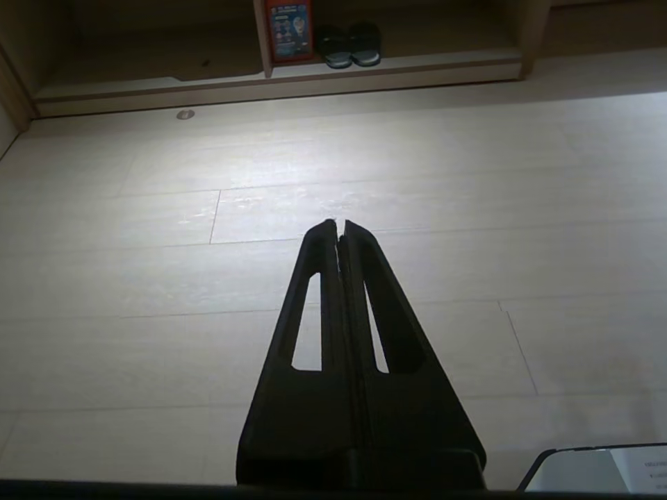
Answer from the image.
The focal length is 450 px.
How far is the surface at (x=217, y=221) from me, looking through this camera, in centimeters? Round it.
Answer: ~108 centimeters
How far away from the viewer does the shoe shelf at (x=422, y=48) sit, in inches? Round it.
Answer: ~59 inches
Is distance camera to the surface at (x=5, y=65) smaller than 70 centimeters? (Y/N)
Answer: N
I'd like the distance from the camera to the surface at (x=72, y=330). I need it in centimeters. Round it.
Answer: ~88 centimeters
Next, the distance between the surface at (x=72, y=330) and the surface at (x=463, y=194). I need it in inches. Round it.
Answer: ~36 inches
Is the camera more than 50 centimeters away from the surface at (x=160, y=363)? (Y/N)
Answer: Y
